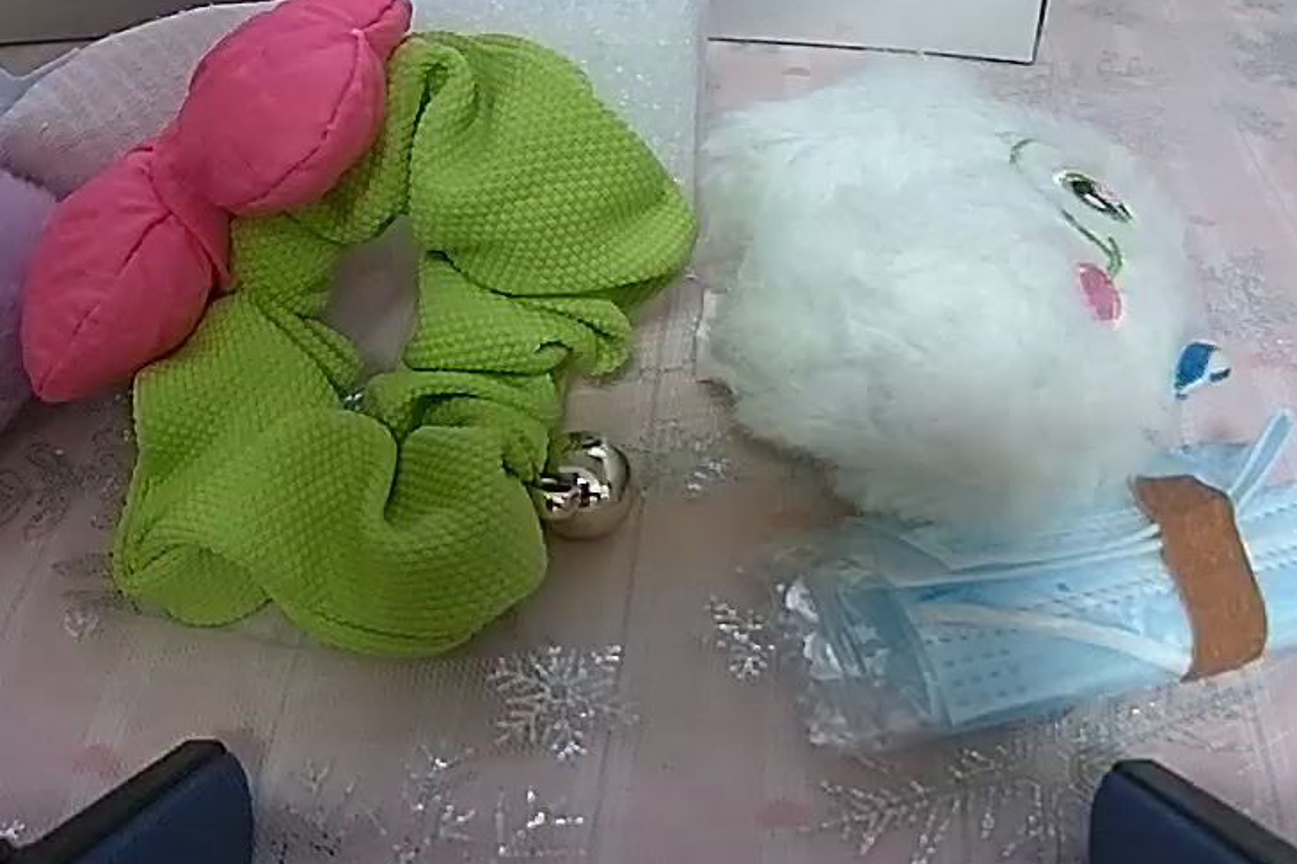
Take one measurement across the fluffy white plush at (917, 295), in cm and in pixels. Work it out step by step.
Physical size ≈ 7.1 cm
Edges: (708, 295), (1194, 295)
Size in the image = 1194 − 708 = 486 px
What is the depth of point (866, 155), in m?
0.19
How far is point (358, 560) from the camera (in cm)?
15.8
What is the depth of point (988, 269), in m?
0.16
